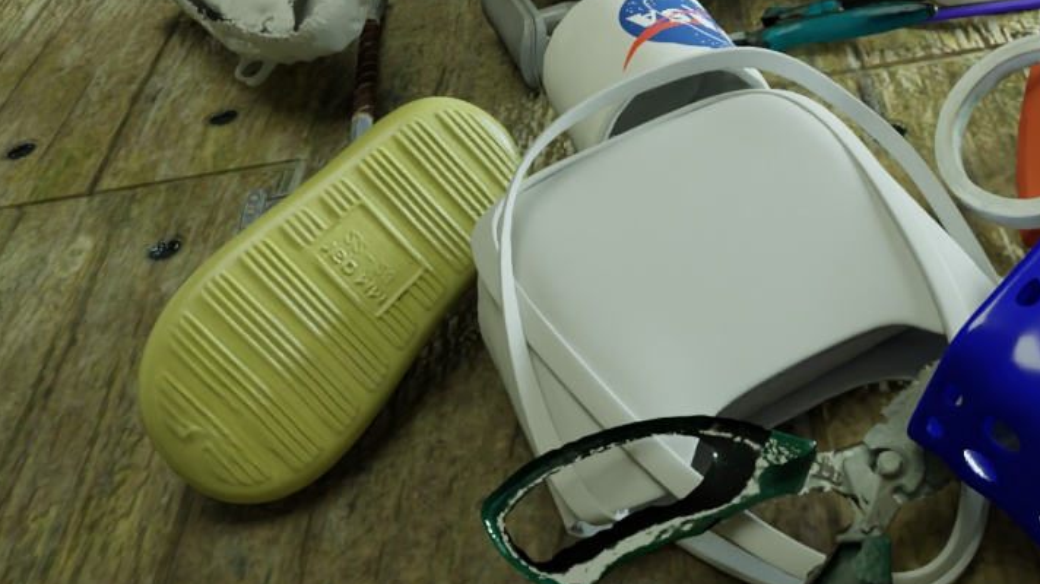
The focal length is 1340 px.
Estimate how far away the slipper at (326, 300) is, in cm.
56.5
